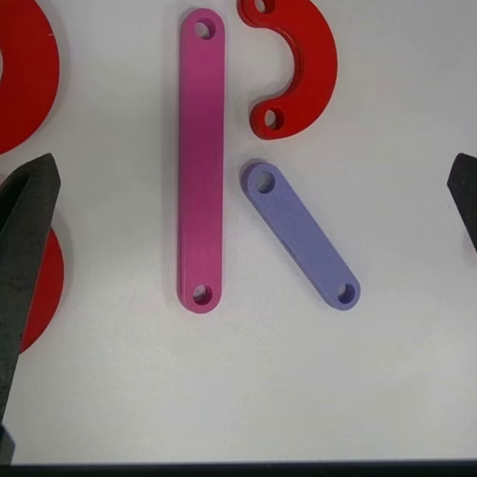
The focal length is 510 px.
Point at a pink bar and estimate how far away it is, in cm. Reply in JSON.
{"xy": [201, 61], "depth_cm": 21.2}
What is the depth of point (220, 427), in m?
0.23
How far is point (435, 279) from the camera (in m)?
0.28
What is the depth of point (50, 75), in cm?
19.0
